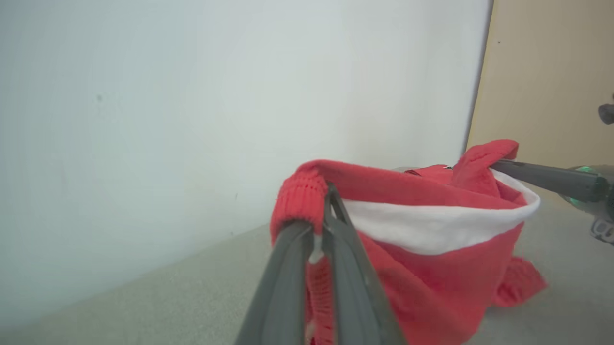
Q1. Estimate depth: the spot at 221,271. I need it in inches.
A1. Maybe 12.0 inches.

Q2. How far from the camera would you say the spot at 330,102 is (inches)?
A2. 25.5 inches.

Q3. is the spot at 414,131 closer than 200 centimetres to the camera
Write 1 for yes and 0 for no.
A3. 1

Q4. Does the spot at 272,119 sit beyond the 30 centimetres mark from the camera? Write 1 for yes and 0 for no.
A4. 1

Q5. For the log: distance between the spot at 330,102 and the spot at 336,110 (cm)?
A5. I'd say 3.1 centimetres.

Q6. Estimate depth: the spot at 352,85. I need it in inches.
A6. I'd estimate 26.8 inches.

